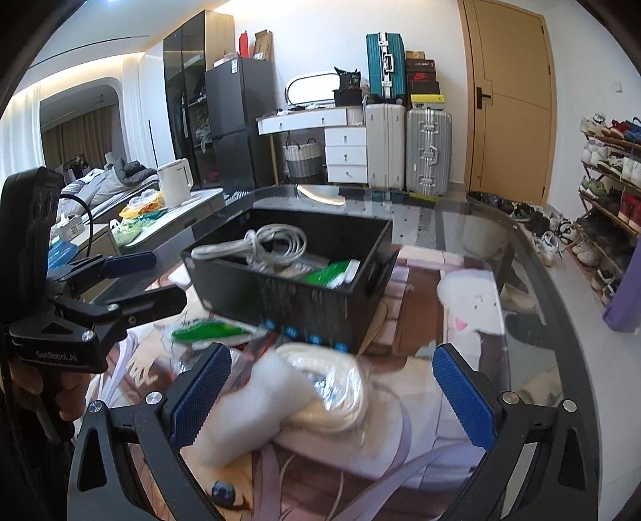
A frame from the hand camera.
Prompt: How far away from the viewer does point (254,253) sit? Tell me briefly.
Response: Around 0.216 m.

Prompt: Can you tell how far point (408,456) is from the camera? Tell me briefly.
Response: Close to 0.119 m.

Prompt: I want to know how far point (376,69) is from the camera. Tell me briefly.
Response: 1.297 m, roughly.

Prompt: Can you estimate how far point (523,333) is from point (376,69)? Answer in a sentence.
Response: My estimate is 1.935 m.

